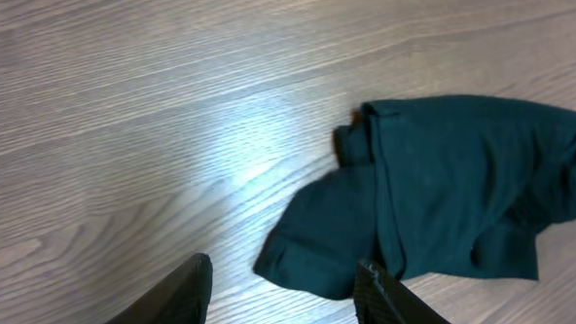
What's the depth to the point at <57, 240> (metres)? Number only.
0.312
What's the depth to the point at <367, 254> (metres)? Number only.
0.372
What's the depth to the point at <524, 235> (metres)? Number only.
0.421
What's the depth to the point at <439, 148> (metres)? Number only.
0.390
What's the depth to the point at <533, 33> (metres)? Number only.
0.488
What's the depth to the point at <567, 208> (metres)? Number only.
0.453
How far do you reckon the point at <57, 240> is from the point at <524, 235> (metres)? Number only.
0.557
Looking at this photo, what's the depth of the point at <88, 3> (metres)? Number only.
0.335
